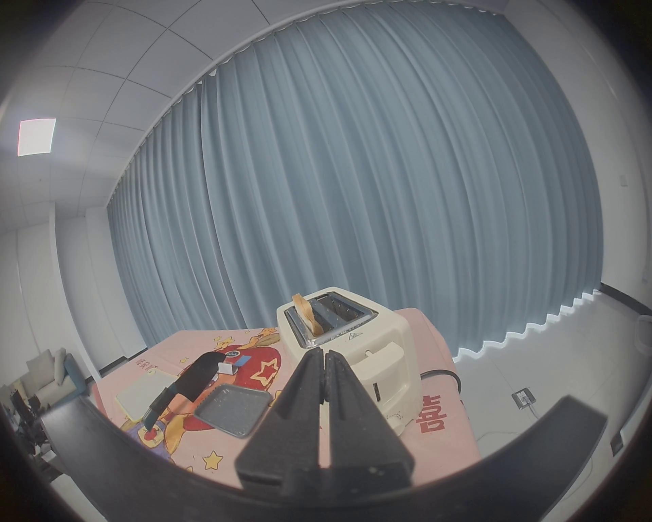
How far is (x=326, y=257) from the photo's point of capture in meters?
1.020

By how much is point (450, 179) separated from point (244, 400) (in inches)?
47.48

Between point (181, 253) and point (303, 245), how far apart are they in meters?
1.235

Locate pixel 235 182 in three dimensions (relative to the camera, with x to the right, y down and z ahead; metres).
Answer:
(-0.607, -0.527, 1.053)

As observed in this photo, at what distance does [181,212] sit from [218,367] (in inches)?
57.97

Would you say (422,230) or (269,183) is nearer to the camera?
(422,230)

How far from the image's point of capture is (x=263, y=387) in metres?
0.309

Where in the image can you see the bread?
(303, 314)

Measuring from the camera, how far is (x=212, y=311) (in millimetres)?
1367

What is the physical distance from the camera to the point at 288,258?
1.078 meters

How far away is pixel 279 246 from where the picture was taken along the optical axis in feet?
3.529

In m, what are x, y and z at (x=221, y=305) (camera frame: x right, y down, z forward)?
(-0.852, 0.367, 1.296)

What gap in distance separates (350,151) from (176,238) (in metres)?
1.629

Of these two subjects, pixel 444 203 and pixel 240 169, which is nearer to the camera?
pixel 444 203

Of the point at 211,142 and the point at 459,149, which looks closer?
the point at 459,149

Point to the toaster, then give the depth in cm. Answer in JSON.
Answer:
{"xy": [352, 347], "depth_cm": 15.0}

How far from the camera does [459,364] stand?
2.956ft

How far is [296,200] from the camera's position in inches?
39.09

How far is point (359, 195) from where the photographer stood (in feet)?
2.943
